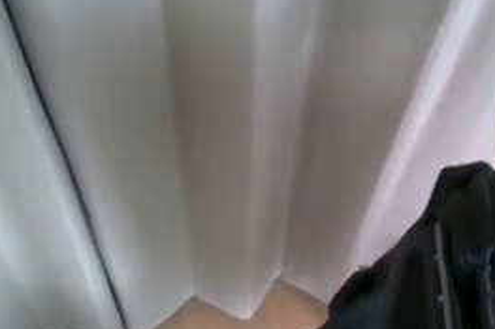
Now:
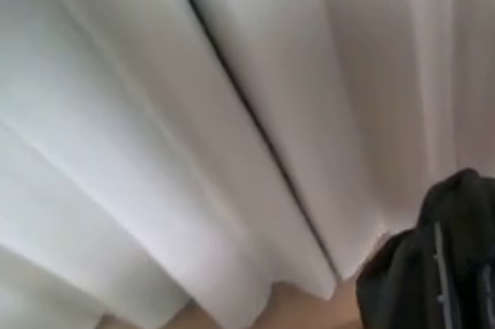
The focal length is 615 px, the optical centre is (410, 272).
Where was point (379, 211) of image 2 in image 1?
[189, 274]
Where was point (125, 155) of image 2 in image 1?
out of view
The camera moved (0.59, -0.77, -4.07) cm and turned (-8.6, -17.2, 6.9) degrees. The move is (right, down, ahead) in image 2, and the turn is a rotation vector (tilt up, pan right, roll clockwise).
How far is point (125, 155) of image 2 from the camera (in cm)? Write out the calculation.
Same point in image 1: out of view, so can't triangulate
Estimated depth ≈ 71.1 cm
